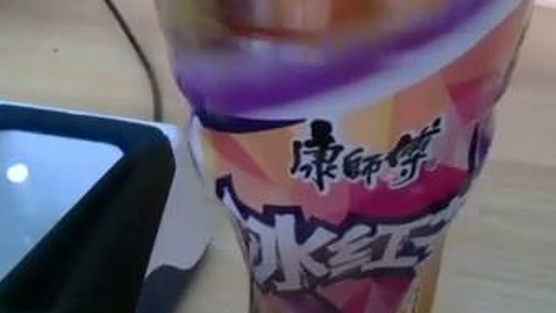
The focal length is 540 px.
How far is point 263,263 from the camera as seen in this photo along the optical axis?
0.317ft

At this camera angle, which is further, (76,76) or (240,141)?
(76,76)

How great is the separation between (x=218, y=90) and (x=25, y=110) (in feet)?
0.567

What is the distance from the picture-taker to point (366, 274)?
9.3 centimetres

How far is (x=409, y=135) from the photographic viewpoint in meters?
0.071

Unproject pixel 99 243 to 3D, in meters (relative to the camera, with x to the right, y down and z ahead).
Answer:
(-0.029, 0.014, 0.092)

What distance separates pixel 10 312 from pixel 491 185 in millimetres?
236

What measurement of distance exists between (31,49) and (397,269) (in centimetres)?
38.7

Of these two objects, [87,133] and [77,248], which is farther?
[87,133]

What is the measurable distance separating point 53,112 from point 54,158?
2.6 centimetres

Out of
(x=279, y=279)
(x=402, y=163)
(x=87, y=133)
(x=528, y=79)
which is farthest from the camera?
(x=528, y=79)

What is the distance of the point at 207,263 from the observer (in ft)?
0.799

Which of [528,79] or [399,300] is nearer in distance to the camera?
[399,300]

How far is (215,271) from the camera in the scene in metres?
0.240

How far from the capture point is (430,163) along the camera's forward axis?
7.6 cm

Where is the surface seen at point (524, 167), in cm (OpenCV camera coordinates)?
(13.0, 0.6, 27.2)

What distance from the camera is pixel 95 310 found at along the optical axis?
0.086 m

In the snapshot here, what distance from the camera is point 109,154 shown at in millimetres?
201

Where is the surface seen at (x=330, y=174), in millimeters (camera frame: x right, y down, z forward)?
(7, 3, 75)

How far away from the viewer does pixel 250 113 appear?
74 millimetres

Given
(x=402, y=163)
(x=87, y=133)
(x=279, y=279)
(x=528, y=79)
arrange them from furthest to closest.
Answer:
(x=528, y=79)
(x=87, y=133)
(x=279, y=279)
(x=402, y=163)
